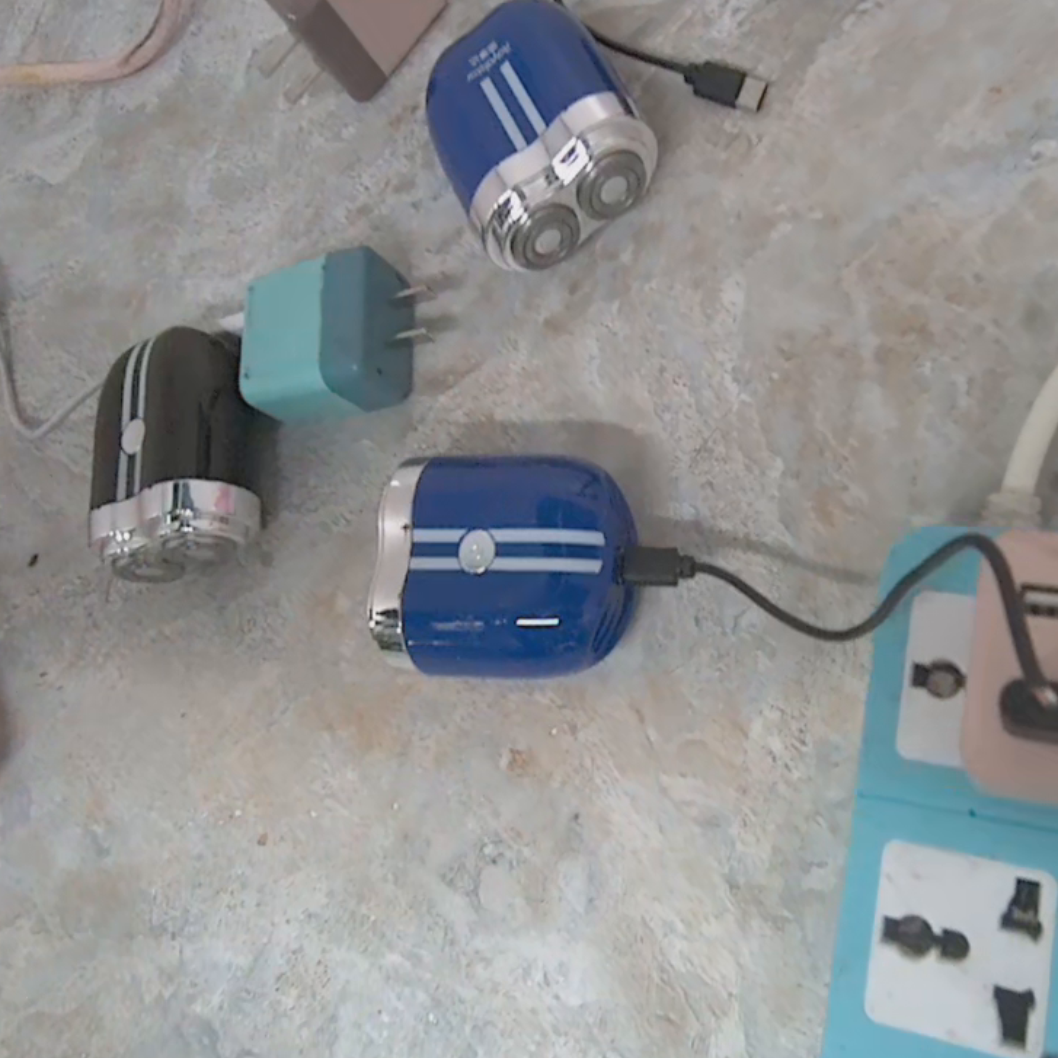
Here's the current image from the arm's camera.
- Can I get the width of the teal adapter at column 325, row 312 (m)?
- That'd be about 0.052 metres.
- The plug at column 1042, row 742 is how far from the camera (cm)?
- The camera is 15.9 centimetres from the plug at column 1042, row 742.
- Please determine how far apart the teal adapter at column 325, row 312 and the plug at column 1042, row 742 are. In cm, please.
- Best guess: 22.9 centimetres.
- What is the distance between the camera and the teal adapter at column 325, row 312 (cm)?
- Approximately 29.2 centimetres.
